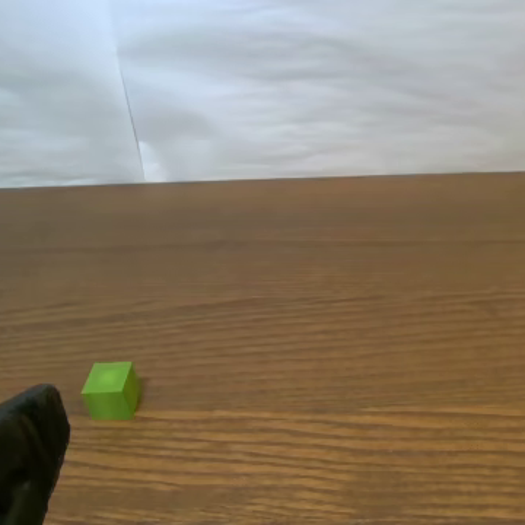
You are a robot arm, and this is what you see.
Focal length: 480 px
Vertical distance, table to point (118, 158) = 3.5 centimetres.
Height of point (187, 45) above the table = 16.9 centimetres.
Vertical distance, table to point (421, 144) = 4.0 centimetres.
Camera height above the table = 25.3 centimetres.
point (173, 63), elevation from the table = 15.0 centimetres.
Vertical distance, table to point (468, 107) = 8.5 centimetres.
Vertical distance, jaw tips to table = 17.2 centimetres.
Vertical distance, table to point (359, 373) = 0.0 centimetres.
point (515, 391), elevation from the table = 0.0 centimetres.
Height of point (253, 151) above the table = 3.8 centimetres.
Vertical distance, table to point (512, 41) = 15.7 centimetres.
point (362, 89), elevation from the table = 11.1 centimetres.
